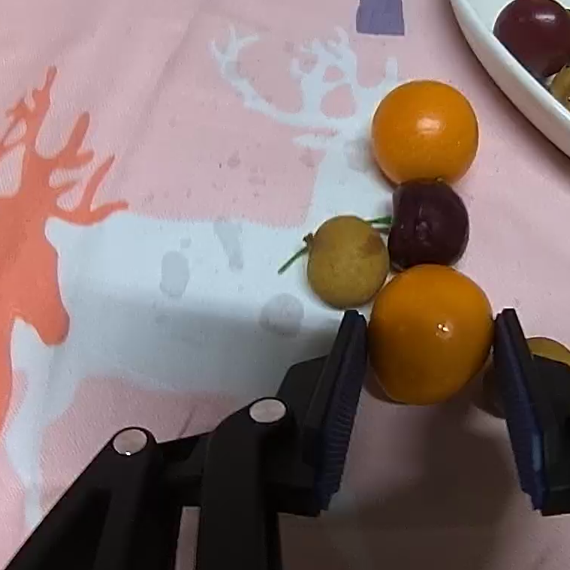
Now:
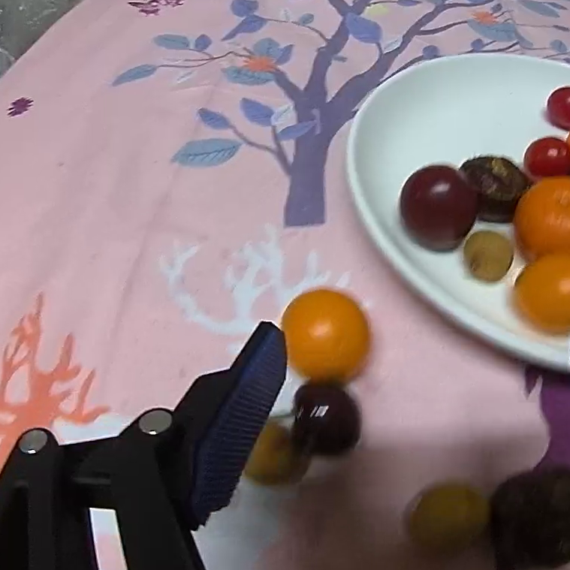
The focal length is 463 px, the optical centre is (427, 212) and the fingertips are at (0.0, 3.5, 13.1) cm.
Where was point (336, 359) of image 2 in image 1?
[447, 154]
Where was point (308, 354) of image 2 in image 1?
[411, 150]
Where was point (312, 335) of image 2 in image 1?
[419, 128]
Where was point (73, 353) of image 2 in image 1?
[87, 135]
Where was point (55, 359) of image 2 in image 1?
[62, 141]
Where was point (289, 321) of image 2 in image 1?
[386, 116]
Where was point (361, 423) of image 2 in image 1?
[470, 229]
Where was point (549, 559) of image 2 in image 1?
out of view
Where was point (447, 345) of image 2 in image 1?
[543, 169]
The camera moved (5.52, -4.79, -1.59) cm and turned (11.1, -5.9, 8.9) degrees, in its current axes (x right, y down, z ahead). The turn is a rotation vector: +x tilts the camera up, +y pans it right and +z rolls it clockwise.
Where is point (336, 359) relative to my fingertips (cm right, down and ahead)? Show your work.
Match in image 1: (447, 154)
Lens distortion: small
Corrected for the turn = (447, 154) rotated by (-11.1, 5.9, -8.9) degrees = (493, 238)
Parallax in x = 493 − 336 = 157 px
Pixels from centre = 493 − 427 = 66 px
Depth = (focal length × move right − pixels from centre × move ahead) ÷ parallax = (463 × 5.52 − 66 × (-1.59)) ÷ 157 = (2555.76 − (-104.94)) ÷ 157 = 2660.7 ÷ 157 = 16.9 cm
Right of the camera ≈ -3.5 cm
Down from the camera ≈ 5.7 cm
From the fingertips = (right, down, depth) − fingertips = (-3.5, 5.7, 16.9) − (0.0, 3.5, 13.1) = (-3.5, 2.2, 3.8) cm
Would the fingertips close on that exact spot? no
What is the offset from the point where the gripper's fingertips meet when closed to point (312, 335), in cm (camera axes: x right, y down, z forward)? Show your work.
Match in image 1: (419, 128)
Lens distortion: small
Corrected for the turn = (419, 128) rotated by (-11.1, 5.9, -8.9) degrees = (461, 217)
Parallax in x = 461 − 312 = 149 px
Pixels from centre = 461 − 427 = 34 px
Depth = (focal length × move right − pixels from centre × move ahead) ÷ parallax = (463 × 5.52 − 34 × (-1.59)) ÷ 149 = (2555.76 − (-54.06)) ÷ 149 = 2609.82 ÷ 149 = 17.5 cm
Right of the camera ≈ -4.6 cm
Down from the camera ≈ 4.9 cm
From the fingertips = (right, down, depth) − fingertips = (-4.6, 4.9, 17.5) − (0.0, 3.5, 13.1) = (-4.6, 1.4, 4.4) cm
Would the fingertips close on that exact spot? no
